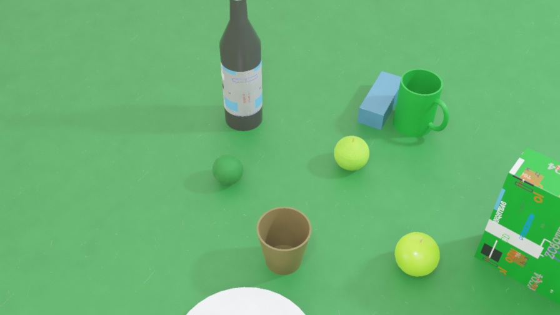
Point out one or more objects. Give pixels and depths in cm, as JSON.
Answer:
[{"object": "mug", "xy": [419, 106], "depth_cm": 116.5}, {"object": "ball", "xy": [227, 169], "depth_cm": 109.4}, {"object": "block", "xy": [379, 100], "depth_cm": 123.6}, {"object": "cup", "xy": [284, 236], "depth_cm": 102.6}]

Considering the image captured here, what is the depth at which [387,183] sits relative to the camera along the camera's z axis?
3.737 ft

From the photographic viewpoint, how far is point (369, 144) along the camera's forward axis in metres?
1.208

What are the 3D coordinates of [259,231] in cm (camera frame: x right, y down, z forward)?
(-3.3, 11.5, 96.1)

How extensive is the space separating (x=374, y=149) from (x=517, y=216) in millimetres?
347

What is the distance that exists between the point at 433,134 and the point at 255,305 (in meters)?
0.520

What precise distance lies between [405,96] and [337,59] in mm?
272

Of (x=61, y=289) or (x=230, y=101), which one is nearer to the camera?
(x=61, y=289)

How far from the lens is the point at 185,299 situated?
970mm

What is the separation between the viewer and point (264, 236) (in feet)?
3.275

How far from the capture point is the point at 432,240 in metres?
0.979

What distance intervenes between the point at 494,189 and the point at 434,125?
0.166 meters

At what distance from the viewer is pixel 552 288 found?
95.5cm

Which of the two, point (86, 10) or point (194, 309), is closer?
point (194, 309)

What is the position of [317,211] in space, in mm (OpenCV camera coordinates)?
(66, 96, 1093)

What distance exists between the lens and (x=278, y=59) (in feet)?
4.565

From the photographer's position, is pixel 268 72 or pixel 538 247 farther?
pixel 268 72

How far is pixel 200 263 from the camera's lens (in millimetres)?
1017
